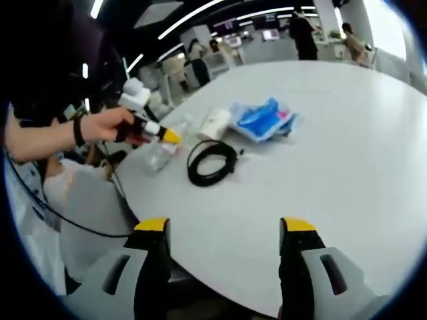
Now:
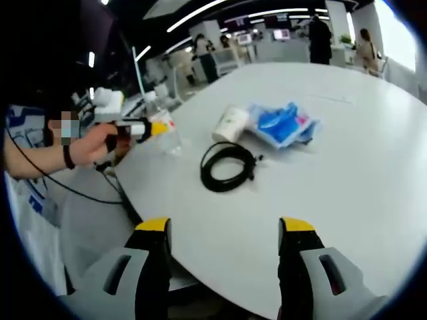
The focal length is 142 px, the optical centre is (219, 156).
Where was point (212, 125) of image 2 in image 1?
[198, 126]
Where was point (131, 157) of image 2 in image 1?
[129, 161]
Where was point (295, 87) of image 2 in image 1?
[280, 84]
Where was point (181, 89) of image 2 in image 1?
[174, 96]
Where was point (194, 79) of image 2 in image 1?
[187, 85]
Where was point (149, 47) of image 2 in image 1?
[142, 55]
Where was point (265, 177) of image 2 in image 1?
[246, 169]
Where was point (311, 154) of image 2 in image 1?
[291, 145]
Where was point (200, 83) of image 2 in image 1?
[193, 88]
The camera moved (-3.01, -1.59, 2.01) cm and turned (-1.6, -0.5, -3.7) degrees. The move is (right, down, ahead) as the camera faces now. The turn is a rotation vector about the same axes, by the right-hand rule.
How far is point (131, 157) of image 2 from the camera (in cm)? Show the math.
In image 1: (129, 161)
Lens distortion: too large to triangulate
Depth ≈ 47.0 cm
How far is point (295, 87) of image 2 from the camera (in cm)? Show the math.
In image 1: (280, 84)
Lens distortion: too large to triangulate
Depth ≈ 44.7 cm
